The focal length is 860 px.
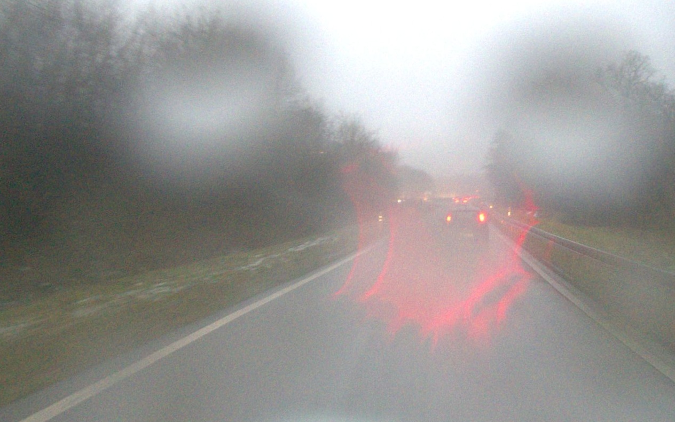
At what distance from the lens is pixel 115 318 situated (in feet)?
39.9

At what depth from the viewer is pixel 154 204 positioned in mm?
29475

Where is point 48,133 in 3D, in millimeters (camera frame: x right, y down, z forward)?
(-7383, -1896, 22244)

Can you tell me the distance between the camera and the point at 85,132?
2428 cm

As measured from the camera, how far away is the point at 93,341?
10.0 meters

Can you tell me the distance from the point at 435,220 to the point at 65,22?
13858 millimetres

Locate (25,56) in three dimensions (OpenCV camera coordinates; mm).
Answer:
(-8059, -3799, 22484)

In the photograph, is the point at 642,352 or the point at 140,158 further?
the point at 140,158

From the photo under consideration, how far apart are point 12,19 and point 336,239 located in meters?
17.5

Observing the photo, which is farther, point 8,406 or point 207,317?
point 207,317

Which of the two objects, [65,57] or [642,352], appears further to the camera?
[65,57]

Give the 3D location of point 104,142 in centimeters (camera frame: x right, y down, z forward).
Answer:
(-701, -196, 2617)

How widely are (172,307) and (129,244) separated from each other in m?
12.7

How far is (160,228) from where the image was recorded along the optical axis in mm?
30212

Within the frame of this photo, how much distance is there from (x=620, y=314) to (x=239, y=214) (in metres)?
26.9

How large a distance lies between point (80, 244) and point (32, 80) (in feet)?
15.7

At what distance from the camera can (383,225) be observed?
45.5 metres

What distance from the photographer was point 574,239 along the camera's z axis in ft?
93.8

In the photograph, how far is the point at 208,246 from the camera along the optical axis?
32369 millimetres

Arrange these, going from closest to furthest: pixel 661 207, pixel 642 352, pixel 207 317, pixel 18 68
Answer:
pixel 642 352
pixel 207 317
pixel 18 68
pixel 661 207

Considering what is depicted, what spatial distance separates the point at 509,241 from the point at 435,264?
264cm

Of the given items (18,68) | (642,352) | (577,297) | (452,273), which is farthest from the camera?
(452,273)

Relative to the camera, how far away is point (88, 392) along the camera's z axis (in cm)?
737
